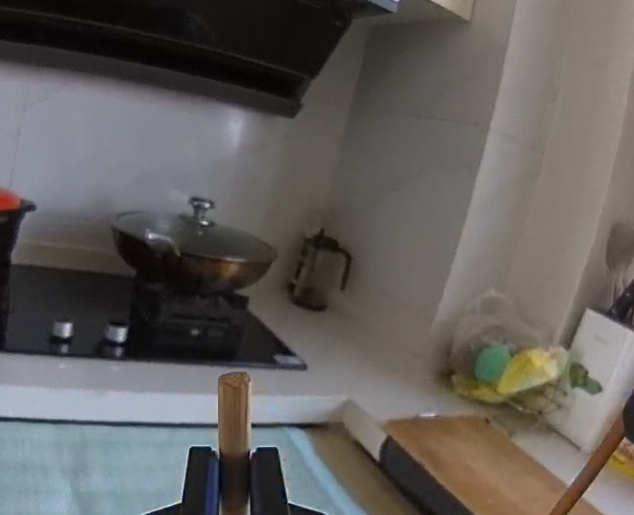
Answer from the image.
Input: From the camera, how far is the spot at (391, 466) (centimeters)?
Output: 77.5
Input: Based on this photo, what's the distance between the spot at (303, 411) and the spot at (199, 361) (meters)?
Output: 0.184
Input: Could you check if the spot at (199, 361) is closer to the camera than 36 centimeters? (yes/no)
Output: no
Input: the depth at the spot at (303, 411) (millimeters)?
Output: 869
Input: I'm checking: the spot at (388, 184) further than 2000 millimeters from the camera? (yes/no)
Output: no
